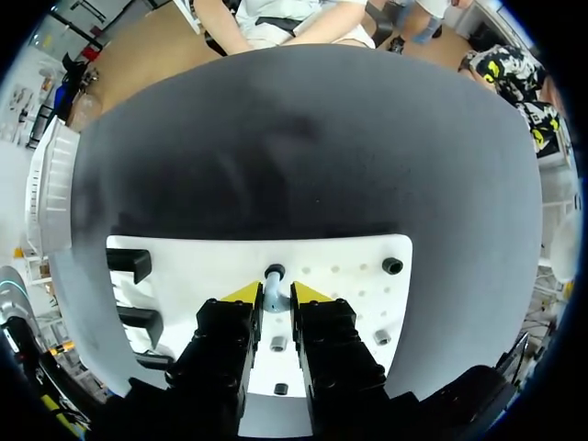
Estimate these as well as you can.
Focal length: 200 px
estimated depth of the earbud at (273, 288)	3.8 inches
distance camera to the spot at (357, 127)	5.2 inches
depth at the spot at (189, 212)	5.8 inches
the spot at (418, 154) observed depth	4.9 inches
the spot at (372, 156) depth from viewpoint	5.1 inches
